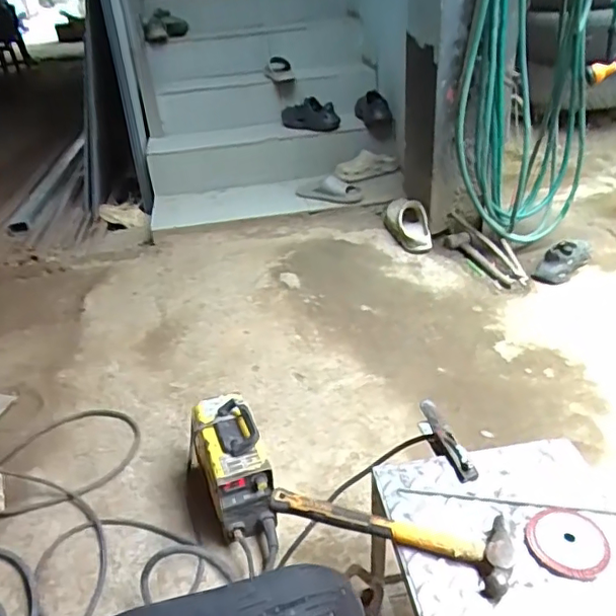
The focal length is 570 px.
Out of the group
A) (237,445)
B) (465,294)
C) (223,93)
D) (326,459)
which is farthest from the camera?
(223,93)

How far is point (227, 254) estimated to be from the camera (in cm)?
197.7

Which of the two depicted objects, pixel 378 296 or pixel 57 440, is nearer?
pixel 57 440

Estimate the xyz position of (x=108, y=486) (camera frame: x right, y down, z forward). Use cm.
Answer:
(-41.7, 37.4, 119.5)

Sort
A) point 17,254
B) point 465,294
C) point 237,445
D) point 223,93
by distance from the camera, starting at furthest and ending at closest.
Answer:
point 223,93 > point 17,254 > point 465,294 > point 237,445

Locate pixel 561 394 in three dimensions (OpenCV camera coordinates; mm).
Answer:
(615, 210, 1383)

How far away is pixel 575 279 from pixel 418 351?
665 mm

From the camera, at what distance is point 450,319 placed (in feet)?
5.465

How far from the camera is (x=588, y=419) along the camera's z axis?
130.7 centimetres

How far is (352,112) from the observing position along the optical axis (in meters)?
2.720

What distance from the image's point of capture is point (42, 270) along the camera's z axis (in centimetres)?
195.8

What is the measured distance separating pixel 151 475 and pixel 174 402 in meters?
0.216

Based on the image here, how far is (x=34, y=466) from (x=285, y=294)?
871 millimetres

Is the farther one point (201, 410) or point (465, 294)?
point (465, 294)

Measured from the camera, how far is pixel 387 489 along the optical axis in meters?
0.800

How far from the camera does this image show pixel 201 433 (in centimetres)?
108.7

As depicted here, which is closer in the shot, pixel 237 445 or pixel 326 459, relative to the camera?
pixel 237 445

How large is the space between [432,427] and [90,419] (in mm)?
864

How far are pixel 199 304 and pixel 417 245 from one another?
78.0 cm

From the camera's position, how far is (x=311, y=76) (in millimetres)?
2563

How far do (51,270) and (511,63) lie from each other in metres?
1.672

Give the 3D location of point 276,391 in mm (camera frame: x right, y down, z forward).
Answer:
(-81, 212, 1447)

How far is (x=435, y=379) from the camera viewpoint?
147.2cm
